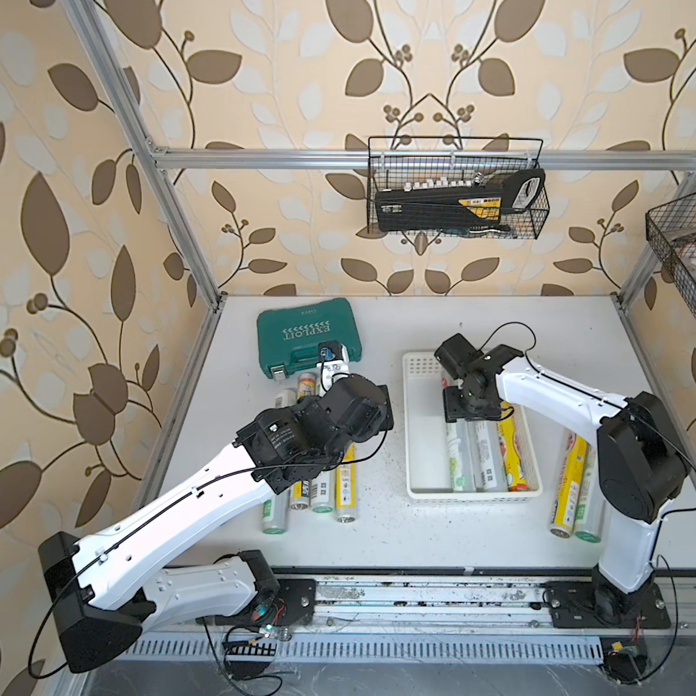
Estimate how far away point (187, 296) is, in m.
1.154
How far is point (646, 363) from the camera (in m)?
1.143
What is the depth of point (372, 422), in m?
0.538
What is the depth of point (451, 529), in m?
0.843
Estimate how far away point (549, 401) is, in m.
0.580
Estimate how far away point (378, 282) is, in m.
1.233
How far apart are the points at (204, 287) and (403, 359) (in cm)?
62.0
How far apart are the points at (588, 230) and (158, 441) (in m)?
1.166
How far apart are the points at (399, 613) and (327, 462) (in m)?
0.429
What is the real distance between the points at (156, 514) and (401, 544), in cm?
52.1
